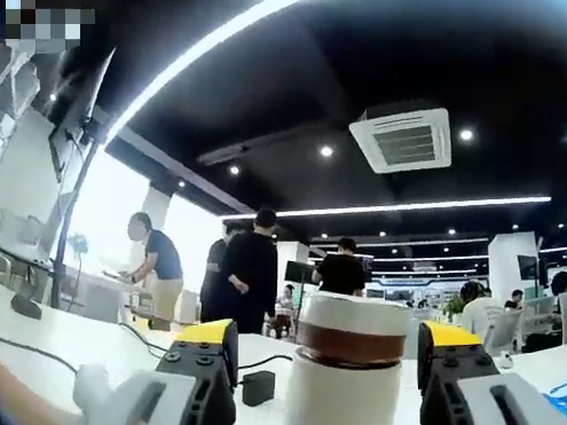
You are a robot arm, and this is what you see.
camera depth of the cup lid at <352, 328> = 0.3 feet
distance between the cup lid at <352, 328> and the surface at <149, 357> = 1.8 feet
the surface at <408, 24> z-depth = 4.2 feet
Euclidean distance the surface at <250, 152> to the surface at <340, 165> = 4.3 feet
